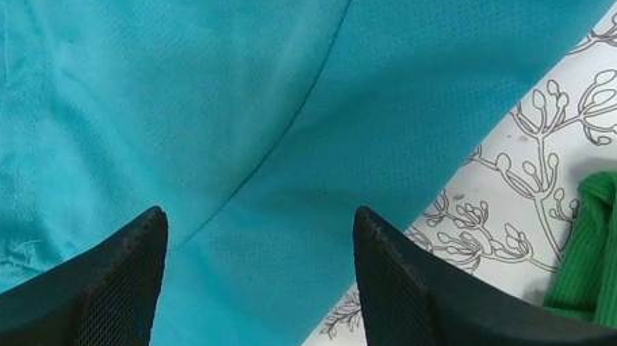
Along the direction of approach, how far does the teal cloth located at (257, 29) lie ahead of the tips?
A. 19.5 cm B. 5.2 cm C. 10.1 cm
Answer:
B
